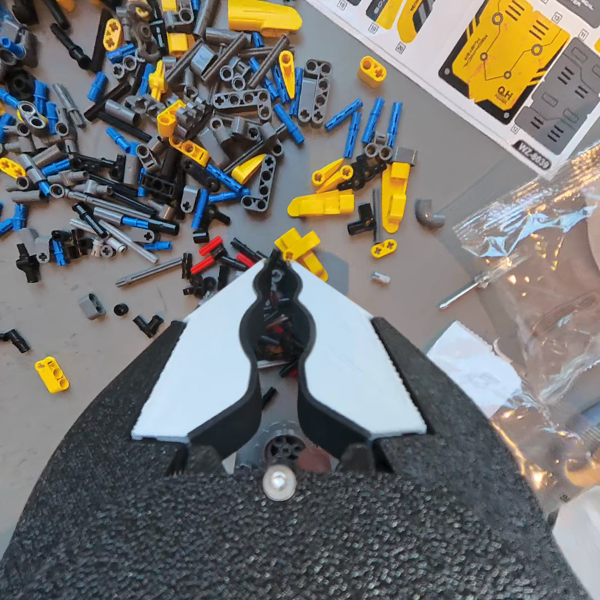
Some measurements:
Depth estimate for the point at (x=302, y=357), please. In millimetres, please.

~83 mm

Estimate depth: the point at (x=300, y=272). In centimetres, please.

~12.4 cm

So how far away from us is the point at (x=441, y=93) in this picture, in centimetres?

~17.1 cm

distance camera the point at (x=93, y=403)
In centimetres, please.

~6.7 cm

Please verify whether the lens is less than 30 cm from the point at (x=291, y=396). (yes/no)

yes

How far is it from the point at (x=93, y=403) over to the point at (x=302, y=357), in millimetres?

~52 mm

